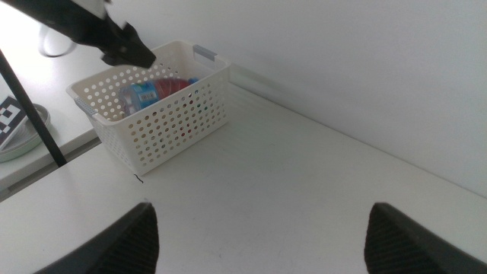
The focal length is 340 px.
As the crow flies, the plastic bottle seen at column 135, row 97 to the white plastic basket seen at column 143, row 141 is 114 mm.
